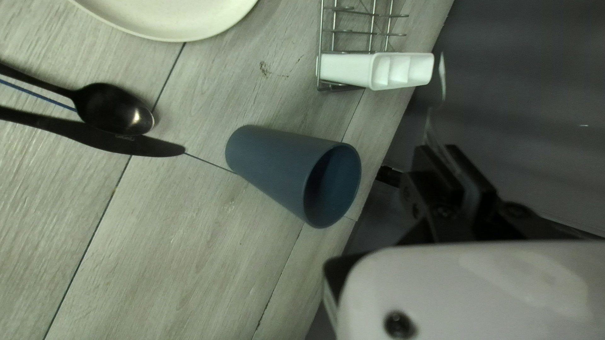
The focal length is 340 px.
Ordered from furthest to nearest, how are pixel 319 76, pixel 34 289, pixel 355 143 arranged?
pixel 355 143 > pixel 319 76 > pixel 34 289

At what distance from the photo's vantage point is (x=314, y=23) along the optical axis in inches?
17.69

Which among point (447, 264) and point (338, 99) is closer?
point (447, 264)

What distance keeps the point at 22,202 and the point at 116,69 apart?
13.7cm

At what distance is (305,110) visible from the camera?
486 mm

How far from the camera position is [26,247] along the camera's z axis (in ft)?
0.97

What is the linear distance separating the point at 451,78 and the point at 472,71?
0.133ft

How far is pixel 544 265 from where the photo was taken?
0.08 meters

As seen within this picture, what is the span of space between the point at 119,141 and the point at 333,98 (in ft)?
1.02

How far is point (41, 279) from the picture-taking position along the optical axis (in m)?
0.31

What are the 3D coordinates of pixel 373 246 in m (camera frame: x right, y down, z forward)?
(0.160, 0.171, 0.732)

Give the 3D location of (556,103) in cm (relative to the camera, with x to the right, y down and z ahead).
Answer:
(44.6, -11.1, 58.6)

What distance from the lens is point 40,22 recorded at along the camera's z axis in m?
0.26

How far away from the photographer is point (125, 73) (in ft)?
1.02

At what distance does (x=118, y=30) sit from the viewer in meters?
0.29

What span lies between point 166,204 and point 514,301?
0.36 m

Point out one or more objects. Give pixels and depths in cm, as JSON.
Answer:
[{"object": "cup", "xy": [277, 167], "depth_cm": 32.1}, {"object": "fork", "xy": [442, 79], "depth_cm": 72.0}]

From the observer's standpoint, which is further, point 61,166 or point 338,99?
point 338,99
